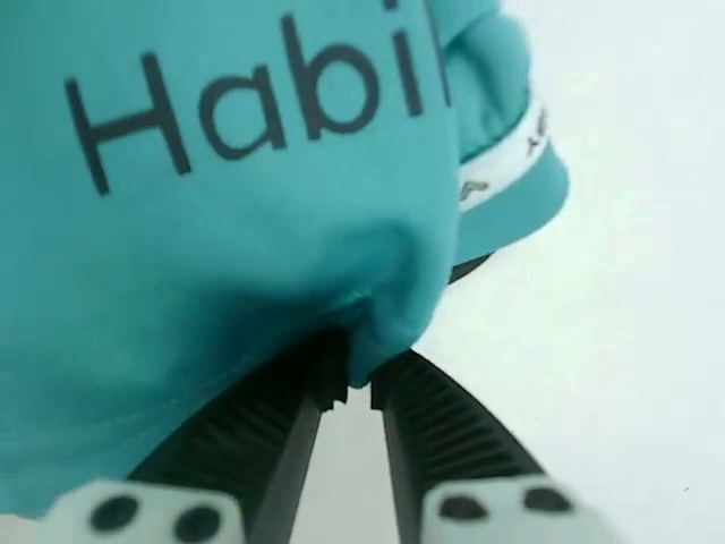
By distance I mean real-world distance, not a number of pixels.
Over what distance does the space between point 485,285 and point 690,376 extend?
2.62 inches

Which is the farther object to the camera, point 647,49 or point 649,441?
point 649,441

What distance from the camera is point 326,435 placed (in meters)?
0.161

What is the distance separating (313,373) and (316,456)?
6.2 cm

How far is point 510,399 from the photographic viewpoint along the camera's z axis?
0.501 ft

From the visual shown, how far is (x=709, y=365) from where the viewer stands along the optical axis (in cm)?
14.6

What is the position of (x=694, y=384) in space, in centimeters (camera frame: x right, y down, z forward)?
(9.3, 3.3, 14.8)

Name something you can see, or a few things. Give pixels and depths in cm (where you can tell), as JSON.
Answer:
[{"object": "teal shirt", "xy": [250, 227]}, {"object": "black shirt", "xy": [470, 269], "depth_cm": 13.7}]

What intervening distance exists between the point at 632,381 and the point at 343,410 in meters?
0.085

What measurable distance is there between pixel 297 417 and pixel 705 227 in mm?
112

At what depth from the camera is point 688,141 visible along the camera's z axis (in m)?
0.124

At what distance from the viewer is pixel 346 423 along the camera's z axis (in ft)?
0.522

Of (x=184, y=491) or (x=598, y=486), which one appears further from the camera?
(x=598, y=486)

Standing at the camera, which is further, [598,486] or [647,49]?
[598,486]

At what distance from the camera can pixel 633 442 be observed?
157mm

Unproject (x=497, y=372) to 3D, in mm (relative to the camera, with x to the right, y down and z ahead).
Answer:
(36, 29, 149)

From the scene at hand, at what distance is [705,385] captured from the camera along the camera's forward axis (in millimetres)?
148

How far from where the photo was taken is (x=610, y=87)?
0.120 metres
